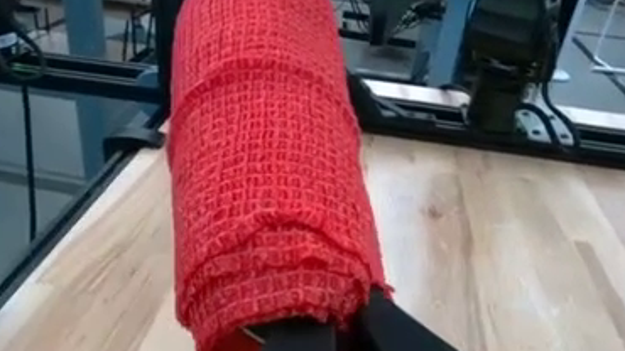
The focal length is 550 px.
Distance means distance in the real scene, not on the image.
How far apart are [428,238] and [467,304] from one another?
0.258 feet

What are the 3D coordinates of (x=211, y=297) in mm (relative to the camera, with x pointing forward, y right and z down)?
(95, -18, 22)

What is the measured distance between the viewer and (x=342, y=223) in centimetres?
10.3

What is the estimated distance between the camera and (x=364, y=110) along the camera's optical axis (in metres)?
0.620

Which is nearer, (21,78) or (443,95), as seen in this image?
(21,78)

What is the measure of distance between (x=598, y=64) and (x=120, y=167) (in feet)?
11.709

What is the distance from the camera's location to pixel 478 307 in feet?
1.257

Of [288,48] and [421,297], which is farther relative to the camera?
[421,297]

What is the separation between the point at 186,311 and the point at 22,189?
1.942 m

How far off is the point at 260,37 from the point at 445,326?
287 mm

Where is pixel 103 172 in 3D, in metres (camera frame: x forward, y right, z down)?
(0.495, -0.190, -0.002)

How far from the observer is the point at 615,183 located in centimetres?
57.9

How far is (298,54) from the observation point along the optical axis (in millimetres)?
128

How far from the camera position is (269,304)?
0.296 ft

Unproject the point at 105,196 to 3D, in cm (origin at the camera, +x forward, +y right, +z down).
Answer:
(45.9, -17.6, 1.8)

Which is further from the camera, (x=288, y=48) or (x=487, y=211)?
(x=487, y=211)

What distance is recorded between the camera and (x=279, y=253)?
9.5cm

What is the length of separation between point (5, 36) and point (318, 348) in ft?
2.348

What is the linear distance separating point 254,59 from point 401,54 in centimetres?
335.5

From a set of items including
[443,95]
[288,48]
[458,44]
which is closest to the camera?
[288,48]

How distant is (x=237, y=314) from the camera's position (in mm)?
91

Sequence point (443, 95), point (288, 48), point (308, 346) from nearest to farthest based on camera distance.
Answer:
point (308, 346), point (288, 48), point (443, 95)

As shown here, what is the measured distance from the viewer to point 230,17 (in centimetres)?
13.3
